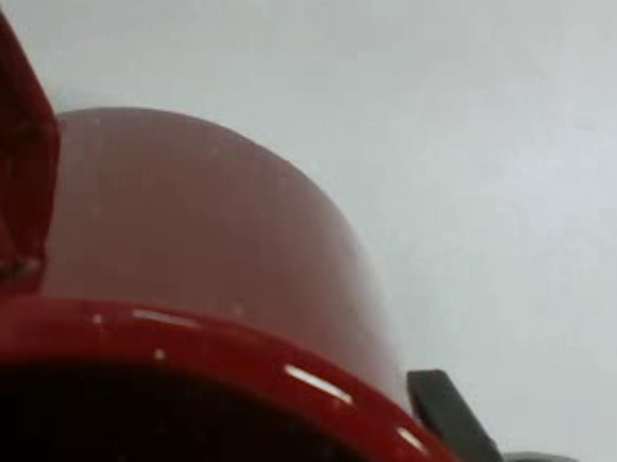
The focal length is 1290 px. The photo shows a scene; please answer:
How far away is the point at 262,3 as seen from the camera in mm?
254

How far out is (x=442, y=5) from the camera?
0.258 meters

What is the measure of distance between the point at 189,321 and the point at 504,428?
162mm

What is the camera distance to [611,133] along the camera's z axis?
0.264 metres

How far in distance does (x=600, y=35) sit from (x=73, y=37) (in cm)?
10.2

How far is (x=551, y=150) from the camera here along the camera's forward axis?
263mm

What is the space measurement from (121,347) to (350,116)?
14.9cm

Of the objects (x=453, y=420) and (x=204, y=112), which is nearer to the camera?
(x=453, y=420)

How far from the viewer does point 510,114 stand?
26.1cm

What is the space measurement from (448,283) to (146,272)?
0.145 m

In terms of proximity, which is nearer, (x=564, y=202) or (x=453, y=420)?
(x=453, y=420)

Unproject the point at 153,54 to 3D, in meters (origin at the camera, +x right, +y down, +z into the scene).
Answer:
(-0.030, -0.034, 0.252)

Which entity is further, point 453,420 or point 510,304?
point 510,304

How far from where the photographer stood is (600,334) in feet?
0.877

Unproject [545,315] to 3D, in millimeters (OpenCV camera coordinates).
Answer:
(47, 17, 266)

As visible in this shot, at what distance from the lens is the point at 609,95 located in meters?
0.263

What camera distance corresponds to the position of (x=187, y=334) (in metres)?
0.116

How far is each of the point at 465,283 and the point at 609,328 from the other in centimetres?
3.0

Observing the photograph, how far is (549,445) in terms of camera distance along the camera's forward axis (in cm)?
26.8

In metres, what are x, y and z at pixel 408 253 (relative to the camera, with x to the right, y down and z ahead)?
(0.020, 0.005, 0.261)

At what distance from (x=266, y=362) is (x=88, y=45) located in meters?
0.147
